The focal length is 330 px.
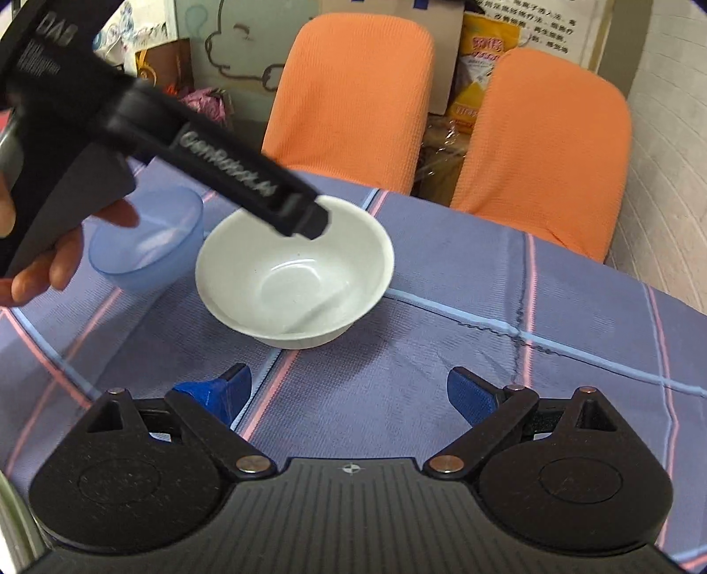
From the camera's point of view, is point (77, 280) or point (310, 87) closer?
point (77, 280)

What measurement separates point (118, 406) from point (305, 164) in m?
0.791

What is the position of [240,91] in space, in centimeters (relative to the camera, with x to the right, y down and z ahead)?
(-53.2, -92.2, 128.7)

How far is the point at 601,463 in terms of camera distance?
46mm

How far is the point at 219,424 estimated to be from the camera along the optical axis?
0.069m

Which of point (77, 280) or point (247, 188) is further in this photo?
point (77, 280)

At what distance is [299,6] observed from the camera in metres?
0.918

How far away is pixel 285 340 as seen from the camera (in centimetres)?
15.5

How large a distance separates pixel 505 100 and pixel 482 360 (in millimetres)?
605

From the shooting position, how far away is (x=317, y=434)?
0.162 metres

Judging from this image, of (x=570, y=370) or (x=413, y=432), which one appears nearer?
(x=413, y=432)

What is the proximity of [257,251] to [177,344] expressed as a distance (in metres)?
0.083

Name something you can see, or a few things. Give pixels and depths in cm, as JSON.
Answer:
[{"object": "checked tablecloth", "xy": [442, 309], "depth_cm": 21.8}, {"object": "white bowl", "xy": [295, 272], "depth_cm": 22.6}, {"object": "blue bowl", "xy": [146, 247], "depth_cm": 24.5}]

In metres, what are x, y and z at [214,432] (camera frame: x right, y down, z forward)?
(-0.031, 0.033, 0.065)

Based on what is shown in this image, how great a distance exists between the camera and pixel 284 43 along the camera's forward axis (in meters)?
1.062

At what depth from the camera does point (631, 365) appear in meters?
0.188

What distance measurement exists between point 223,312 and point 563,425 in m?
0.156

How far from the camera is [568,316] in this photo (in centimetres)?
21.8
